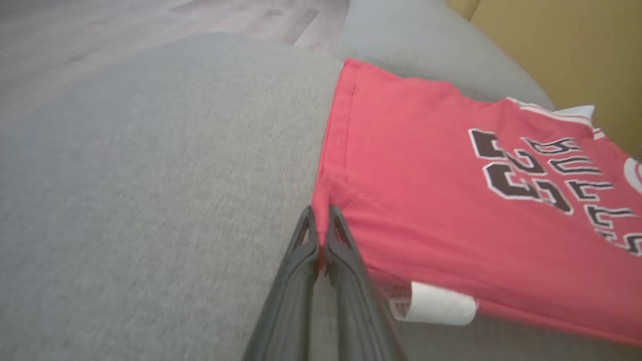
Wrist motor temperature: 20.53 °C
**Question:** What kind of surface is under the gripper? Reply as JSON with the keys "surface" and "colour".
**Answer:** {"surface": "upholstered fabric", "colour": "grey"}

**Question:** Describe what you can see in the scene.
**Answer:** A red Bulls jersey with the number 23 lies on a grey upholstered surface, and the gripper's dark jaws are at its edge. A white tag sticks out from under the jersey near the jaws. Behind it are a pale floor and something mustard yellow.

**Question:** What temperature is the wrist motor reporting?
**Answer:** 20.53 °C

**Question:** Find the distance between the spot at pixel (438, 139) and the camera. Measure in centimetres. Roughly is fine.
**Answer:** Approximately 23 cm.

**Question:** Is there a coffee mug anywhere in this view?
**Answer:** No, there is no coffee mug in view.

